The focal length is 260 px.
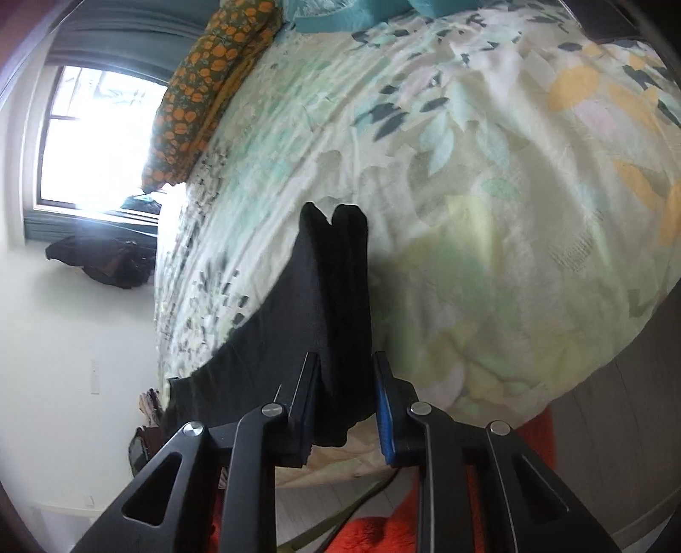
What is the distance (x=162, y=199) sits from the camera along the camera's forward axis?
2.762 metres

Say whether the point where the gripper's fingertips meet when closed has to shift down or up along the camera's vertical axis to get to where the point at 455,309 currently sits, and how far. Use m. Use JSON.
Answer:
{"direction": "up", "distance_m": 0.028}

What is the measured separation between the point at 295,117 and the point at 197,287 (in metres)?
0.420

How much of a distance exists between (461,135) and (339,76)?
9.10 inches

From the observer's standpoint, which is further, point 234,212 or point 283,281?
point 234,212

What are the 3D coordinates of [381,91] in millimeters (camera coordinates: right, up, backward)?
(35, 186, -189)

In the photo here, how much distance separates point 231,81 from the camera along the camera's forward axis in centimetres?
68.6

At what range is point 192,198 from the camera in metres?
0.800

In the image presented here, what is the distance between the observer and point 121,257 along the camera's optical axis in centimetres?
193.6

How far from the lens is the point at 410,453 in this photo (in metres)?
0.063

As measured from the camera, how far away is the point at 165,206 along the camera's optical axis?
1.479m

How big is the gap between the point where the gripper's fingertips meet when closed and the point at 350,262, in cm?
5.3

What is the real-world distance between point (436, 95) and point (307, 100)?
0.232 meters

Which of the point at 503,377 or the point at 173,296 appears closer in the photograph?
the point at 503,377

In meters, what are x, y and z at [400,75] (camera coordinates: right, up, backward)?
(0.051, 0.198, -0.174)

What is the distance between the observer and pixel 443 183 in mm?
138

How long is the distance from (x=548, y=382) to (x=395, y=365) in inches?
3.50

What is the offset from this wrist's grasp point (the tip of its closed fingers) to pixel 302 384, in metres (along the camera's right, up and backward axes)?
(-0.016, 0.003, 0.038)

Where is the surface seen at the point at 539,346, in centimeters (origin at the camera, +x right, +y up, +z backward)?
(9.2, -2.5, -9.7)

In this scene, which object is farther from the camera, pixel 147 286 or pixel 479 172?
pixel 147 286

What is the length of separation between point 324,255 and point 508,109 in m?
0.140

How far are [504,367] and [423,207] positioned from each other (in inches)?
4.03

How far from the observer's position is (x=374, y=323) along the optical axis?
0.530 feet

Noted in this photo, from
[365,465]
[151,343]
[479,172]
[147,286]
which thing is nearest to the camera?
[479,172]

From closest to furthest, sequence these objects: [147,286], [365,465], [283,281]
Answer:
[365,465]
[283,281]
[147,286]

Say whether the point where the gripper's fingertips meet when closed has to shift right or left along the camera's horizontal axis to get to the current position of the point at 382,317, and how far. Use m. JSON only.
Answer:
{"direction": "right", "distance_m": 0.022}

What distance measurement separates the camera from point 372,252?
0.173 meters
